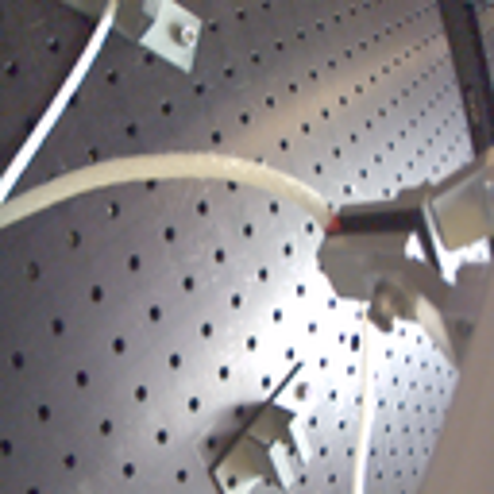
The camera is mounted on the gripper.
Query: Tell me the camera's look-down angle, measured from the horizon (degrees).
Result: 55
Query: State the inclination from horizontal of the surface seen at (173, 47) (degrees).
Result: 3
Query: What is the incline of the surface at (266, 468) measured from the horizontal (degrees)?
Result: 87
